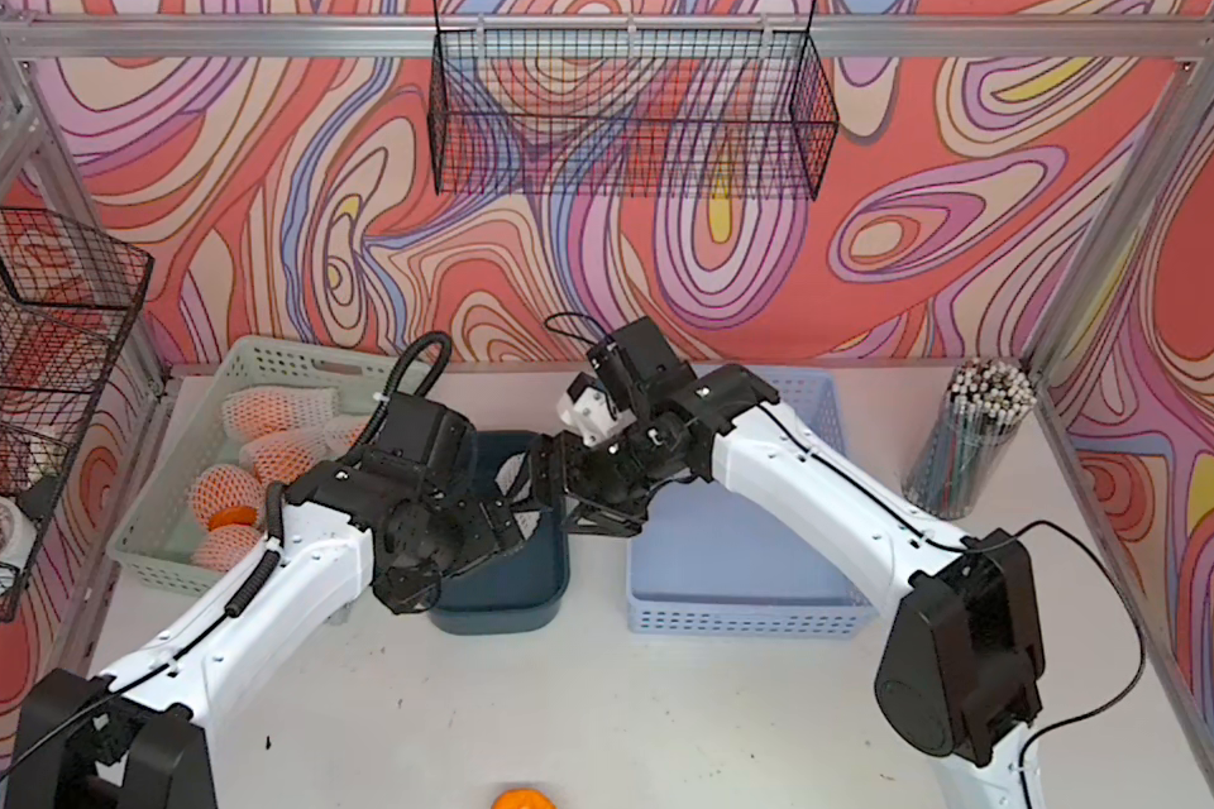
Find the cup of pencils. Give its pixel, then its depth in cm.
(983, 405), 94.2 cm
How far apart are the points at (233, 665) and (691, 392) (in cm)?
36.9
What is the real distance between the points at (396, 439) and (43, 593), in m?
0.561
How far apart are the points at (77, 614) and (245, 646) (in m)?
0.666
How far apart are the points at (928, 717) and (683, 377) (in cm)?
31.2
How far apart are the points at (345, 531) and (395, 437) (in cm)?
12.9
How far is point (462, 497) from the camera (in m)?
0.798
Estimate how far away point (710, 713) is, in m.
0.921
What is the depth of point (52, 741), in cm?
43.6
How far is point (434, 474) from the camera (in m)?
0.696
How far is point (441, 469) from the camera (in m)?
0.710
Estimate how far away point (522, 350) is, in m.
1.251
